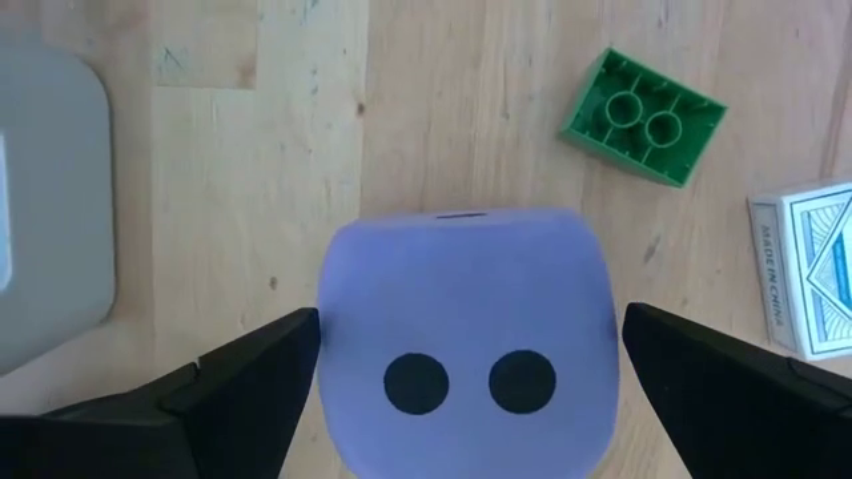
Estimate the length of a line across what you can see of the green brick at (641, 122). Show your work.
Physical span ≈ 3.4 cm
Edges: (621, 163), (665, 77)
Span in the image = √((665 - 621)² + (163 - 77)²) = 97 px
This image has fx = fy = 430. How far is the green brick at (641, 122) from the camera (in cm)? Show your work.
Depth = focal length × physical span / span in the image = 430 × 3.4 / 97 = 15.1 cm
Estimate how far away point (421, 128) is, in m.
0.179
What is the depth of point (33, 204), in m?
0.150
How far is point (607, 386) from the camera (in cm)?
10.9
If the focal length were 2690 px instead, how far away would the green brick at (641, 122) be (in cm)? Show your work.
Depth = focal length × physical span / span in the image = 2690 × 3.4 / 97 = 94.3 cm
